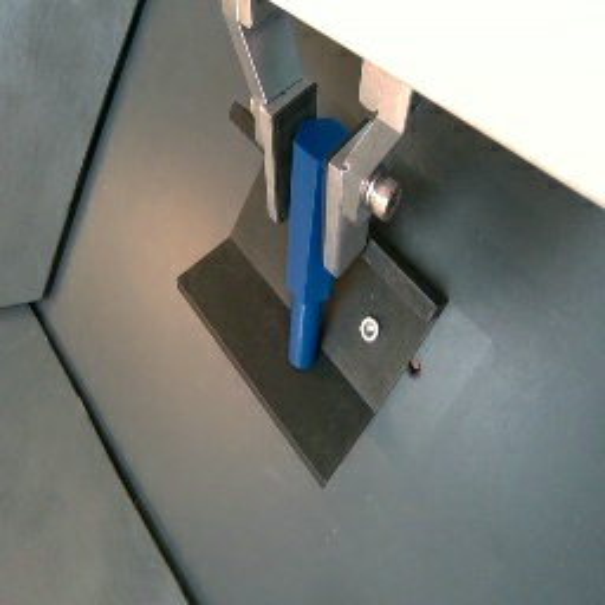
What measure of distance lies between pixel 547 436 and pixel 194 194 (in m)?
0.23

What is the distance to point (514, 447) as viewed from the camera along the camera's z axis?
6.77 inches

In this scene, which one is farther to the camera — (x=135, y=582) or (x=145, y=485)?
(x=145, y=485)

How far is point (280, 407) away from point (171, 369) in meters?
0.12

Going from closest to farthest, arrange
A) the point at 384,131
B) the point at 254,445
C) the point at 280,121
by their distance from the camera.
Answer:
1. the point at 384,131
2. the point at 280,121
3. the point at 254,445

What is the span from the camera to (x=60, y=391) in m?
0.31

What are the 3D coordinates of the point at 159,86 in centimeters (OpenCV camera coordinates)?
(-9.9, -11.8, 26.7)

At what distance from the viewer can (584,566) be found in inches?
6.35

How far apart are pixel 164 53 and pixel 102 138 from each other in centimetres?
7.8

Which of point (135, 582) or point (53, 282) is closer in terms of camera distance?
point (135, 582)

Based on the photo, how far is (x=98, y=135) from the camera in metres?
0.30

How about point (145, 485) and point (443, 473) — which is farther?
point (145, 485)

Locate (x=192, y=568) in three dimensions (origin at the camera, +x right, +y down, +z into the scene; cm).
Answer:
(-7.5, 14.6, 26.7)

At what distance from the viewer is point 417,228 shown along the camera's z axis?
0.19m

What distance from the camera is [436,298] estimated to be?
0.15 m

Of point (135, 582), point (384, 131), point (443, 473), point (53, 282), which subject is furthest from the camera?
point (53, 282)

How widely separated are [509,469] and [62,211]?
1.137ft

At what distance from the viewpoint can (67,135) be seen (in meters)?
0.29

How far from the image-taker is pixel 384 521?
7.93 inches

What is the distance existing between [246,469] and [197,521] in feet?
0.19

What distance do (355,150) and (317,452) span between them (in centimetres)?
11.6

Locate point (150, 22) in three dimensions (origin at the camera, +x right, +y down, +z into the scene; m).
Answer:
(-0.107, -0.155, 0.269)

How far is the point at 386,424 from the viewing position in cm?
19.9
